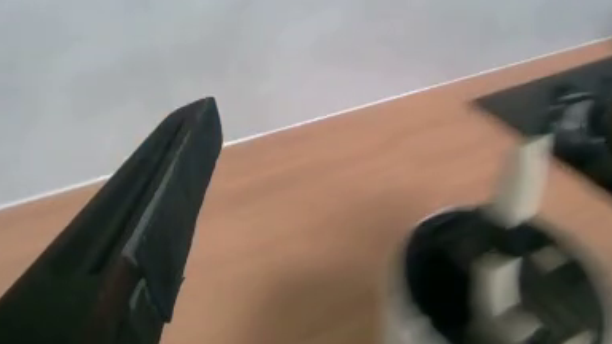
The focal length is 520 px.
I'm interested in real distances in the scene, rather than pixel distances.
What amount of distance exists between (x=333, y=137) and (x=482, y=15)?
0.383 metres

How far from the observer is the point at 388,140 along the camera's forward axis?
80.4cm

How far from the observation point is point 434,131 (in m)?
0.826

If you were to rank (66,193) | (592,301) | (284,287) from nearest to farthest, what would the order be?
(592,301)
(284,287)
(66,193)

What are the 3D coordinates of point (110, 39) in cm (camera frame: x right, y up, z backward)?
(-22.9, 15.9, -63.7)

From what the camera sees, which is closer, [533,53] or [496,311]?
[496,311]

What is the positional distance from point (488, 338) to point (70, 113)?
0.566 metres

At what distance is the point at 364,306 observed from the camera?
1.838 ft

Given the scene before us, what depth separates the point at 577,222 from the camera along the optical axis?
67.0cm

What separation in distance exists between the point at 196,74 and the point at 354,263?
331 mm

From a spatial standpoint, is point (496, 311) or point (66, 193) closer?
point (496, 311)

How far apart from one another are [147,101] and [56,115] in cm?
10.6

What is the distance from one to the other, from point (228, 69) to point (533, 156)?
543 millimetres

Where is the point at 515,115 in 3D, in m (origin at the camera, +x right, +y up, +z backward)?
(0.368, 0.099, -0.863)

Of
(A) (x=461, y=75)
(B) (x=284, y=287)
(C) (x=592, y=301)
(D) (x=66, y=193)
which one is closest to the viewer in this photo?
(C) (x=592, y=301)

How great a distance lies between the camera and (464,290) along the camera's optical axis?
330mm

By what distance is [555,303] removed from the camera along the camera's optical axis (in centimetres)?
31.8

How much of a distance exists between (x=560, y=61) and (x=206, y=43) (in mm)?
723

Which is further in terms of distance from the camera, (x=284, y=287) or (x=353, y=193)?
(x=353, y=193)

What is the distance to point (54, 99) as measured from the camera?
651 mm

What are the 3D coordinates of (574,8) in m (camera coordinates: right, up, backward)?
(0.558, 0.339, -0.988)

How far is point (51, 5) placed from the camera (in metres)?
0.589

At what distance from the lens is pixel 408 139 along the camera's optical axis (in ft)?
2.652
